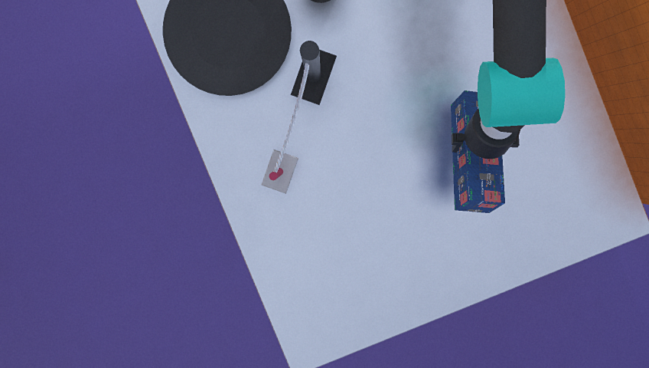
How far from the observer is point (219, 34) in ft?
5.005

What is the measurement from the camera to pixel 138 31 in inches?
86.64

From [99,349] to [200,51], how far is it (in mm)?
1158

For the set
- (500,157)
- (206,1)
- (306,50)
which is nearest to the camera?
(306,50)

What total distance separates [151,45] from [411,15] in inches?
38.47

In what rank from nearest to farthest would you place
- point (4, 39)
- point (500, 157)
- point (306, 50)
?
point (306, 50) → point (500, 157) → point (4, 39)

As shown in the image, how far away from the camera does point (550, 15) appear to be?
5.011 ft

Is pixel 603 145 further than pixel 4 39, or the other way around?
pixel 4 39

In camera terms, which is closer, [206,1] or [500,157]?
[500,157]

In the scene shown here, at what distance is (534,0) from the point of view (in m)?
1.049

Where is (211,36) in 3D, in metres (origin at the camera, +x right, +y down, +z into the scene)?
(-0.235, -0.307, 1.526)

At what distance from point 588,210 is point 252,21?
0.812m

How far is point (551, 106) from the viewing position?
1.092 m

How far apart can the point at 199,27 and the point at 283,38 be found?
178mm

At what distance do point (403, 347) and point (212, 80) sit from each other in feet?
3.720

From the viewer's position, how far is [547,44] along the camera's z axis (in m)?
1.531

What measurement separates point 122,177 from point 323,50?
96.3 centimetres

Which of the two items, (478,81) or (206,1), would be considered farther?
(206,1)

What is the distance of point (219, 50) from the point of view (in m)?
1.528

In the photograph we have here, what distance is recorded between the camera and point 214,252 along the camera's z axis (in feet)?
7.350

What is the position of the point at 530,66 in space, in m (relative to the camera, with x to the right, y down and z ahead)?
(0.304, -0.173, 1.081)

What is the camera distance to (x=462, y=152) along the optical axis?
135.7 centimetres

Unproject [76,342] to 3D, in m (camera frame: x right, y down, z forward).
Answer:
(-0.765, 0.487, 2.257)
